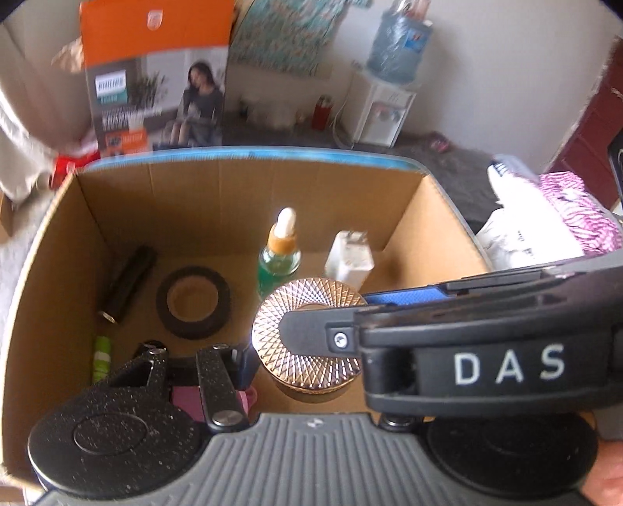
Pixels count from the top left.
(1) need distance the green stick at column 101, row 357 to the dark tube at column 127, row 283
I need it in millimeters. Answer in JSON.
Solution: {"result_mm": 72}
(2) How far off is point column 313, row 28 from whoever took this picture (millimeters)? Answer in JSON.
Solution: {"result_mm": 1095}
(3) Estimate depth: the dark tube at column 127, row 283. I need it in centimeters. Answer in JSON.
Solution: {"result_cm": 22.3}
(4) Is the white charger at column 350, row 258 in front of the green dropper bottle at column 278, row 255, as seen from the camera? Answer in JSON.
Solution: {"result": false}
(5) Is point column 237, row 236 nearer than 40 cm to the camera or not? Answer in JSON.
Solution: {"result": true}
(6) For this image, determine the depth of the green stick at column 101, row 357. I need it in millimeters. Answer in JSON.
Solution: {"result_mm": 183}
